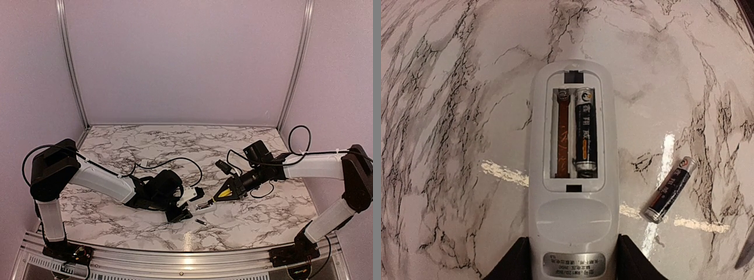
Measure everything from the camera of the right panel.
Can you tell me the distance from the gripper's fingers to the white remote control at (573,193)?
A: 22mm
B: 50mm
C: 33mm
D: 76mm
C
